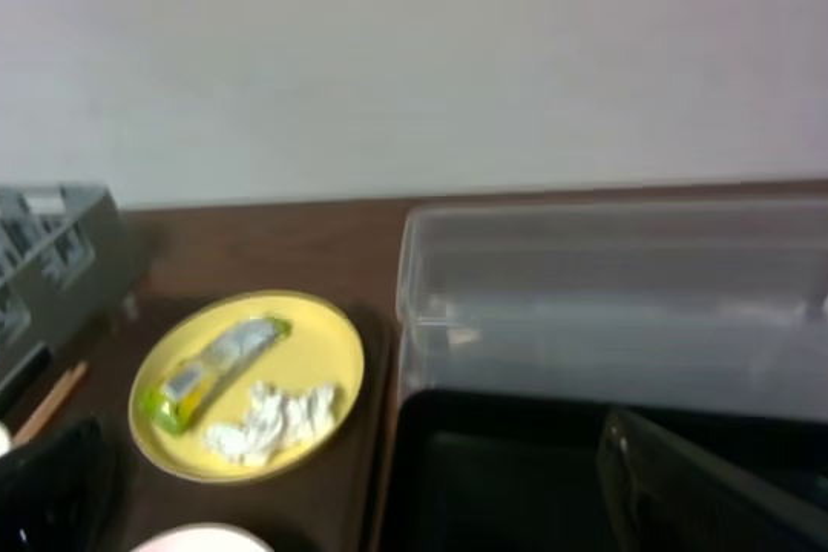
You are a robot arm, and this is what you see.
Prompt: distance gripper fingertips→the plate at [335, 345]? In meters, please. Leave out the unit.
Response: 0.328

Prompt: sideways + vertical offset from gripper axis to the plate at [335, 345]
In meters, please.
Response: left: 0.009 / down: 0.159

